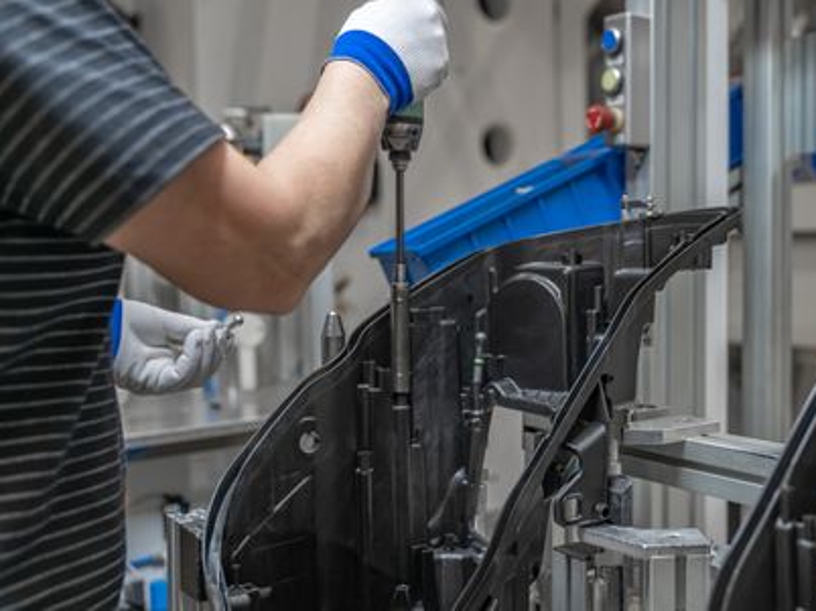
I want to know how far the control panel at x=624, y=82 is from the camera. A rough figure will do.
1.8 metres
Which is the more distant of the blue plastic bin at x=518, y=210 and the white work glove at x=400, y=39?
the blue plastic bin
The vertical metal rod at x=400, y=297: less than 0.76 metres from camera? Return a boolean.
false
